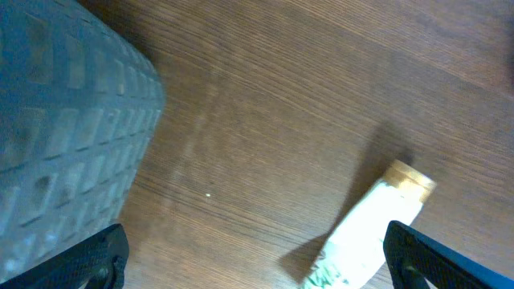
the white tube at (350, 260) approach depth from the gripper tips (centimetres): 13
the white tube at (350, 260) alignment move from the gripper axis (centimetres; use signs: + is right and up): 10, -17
